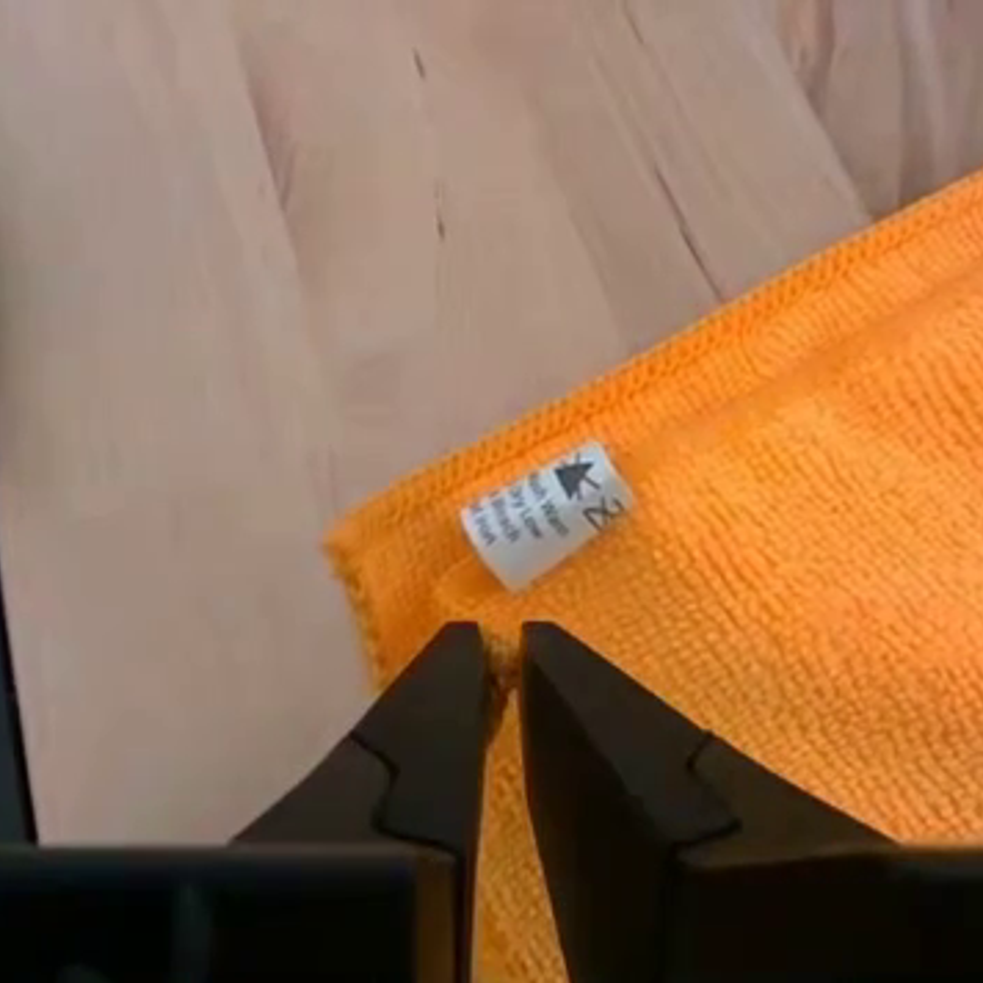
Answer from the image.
(1) How far does the small white tag extend at its longest, in cm? Format: JSON
Solution: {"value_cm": 2.1}
(2) I'm about to grab the small white tag. How wide is it, in cm? Format: JSON
Solution: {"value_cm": 1.1}
(3) Distance from the orange towel near [951, 575] to the small white tag near [553, 509], in cm? Format: JSON
Solution: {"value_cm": 5.4}
